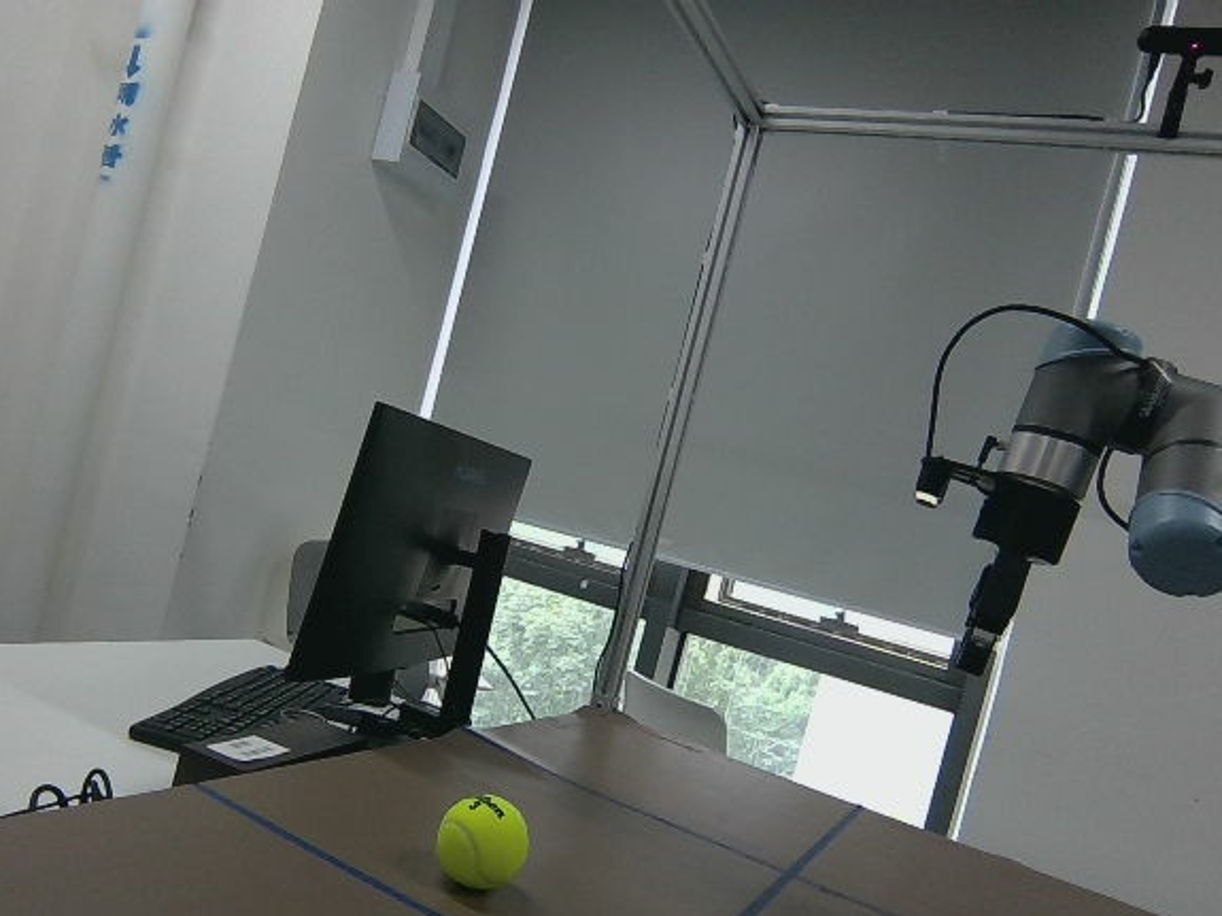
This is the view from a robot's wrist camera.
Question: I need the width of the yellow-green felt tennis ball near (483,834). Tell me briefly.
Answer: The estimated width of the yellow-green felt tennis ball near (483,834) is 6.5 cm.

